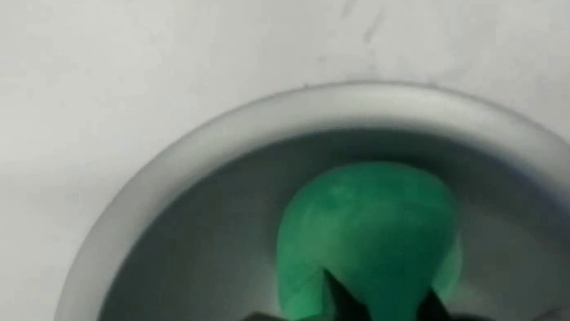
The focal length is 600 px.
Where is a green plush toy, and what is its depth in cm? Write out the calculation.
Pixel: (370, 222)
Opposite edges: (286, 208), (449, 293)
Apparent span = √((449 - 286)² + (293 - 208)²) = 184 px
Real span ≈ 4.8 cm
Distance = focal length · real span / apparent span = 600 · 4.8 / 184 = 15.7 cm
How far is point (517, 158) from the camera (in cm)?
15.4
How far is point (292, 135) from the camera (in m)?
0.157
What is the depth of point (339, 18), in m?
0.155
